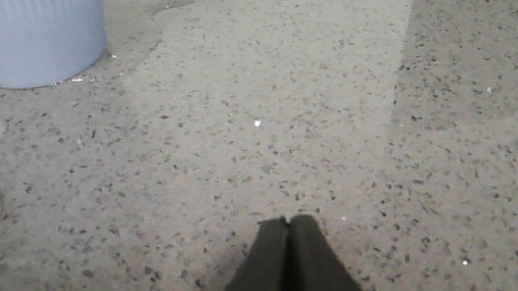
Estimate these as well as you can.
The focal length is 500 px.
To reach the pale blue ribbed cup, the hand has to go left.
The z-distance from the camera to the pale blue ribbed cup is 19cm.
